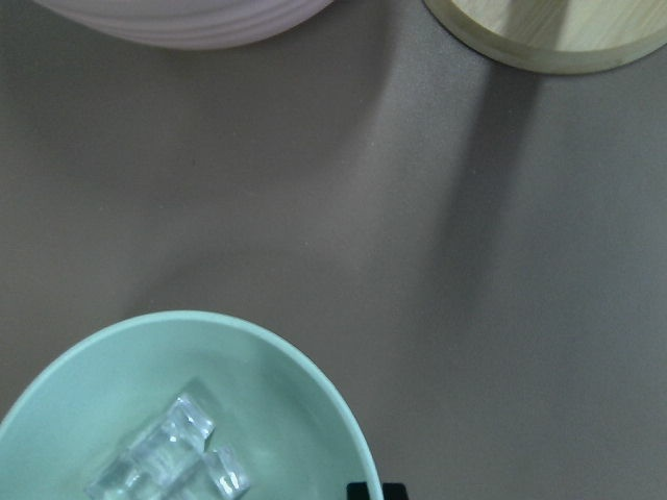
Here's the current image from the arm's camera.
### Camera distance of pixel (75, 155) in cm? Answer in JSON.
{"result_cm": 23.5}

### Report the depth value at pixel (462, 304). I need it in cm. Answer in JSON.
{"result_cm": 21.7}

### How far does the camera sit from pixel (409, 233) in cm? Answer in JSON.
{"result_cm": 22.1}

